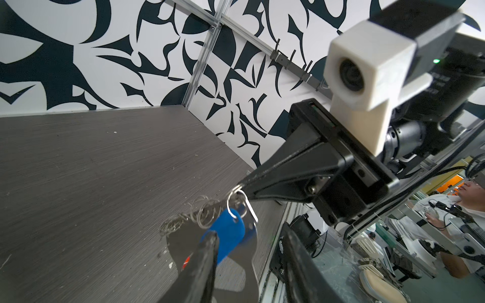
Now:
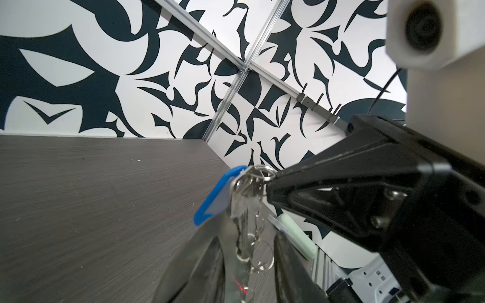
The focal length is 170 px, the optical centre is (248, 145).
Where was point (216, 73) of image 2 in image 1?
[184, 31]
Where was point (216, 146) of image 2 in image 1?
[196, 110]
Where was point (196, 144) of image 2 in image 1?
[175, 110]
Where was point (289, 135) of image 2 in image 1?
[265, 95]
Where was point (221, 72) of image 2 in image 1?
[190, 30]
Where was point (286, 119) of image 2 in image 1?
[262, 79]
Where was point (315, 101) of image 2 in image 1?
[289, 58]
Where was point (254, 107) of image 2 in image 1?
[230, 67]
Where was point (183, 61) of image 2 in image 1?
[143, 21]
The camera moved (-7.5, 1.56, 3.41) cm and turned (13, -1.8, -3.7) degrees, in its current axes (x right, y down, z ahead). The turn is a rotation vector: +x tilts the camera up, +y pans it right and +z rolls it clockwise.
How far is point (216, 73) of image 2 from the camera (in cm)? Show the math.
In image 1: (184, 31)
Lens distortion: small, but non-square pixels can throw off triangulation
Depth by eye ≈ 75.7 cm
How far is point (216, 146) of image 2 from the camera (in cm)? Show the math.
In image 1: (196, 110)
Lens distortion: small
With the camera's turn undone = (196, 110) rotated by (-13, 1.8, 3.7) degrees = (204, 146)
Shift in x = 204 − 216 = -12 px
Pixels from centre = 204 − 248 = -44 px
Depth = (focal length × move right − pixels from centre × move ahead) ÷ shift = (170 × (-7.5) − (-44) × 3.41) ÷ (-12) = (-1275 − (-150.04)) ÷ (-12) = -1124.96 ÷ (-12) = 93.7 cm
